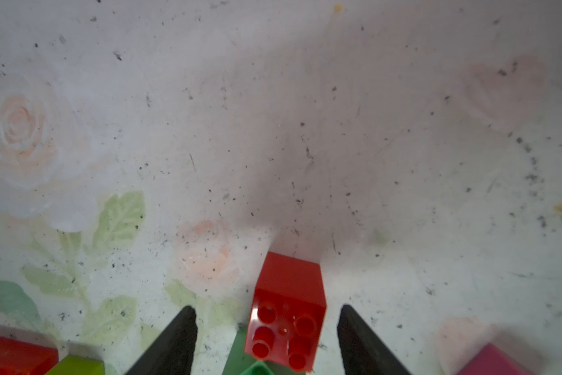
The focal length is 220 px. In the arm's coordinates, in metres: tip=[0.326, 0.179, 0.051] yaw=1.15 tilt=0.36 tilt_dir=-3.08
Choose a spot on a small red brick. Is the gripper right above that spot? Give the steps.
Small red brick: pixel (286, 291)
Where the gripper would land: (268, 313)
Gap right in the picture ≈ 0.007 m
Gap up in the picture ≈ 0.006 m
Picture right, in the arm's axes = (cos(yaw), sin(yaw)) = (cos(1.15), sin(1.15)) = (0.408, 0.913)
Picture up, in the arm's axes = (-sin(yaw), cos(yaw)) = (-0.913, 0.408)
Move = gap right * picture right + gap up * picture up = 0.007 * (0.408, 0.913) + 0.006 * (-0.913, 0.408) = (-0.003, 0.009) m
Goal = tip + move = (0.326, 0.179) + (-0.003, 0.009) = (0.323, 0.188) m
Length of the move = sqrt((-0.003)^2 + 0.009^2) = 0.009 m
Lined up (within 0.02 m)? 0.009 < 0.02, so yes
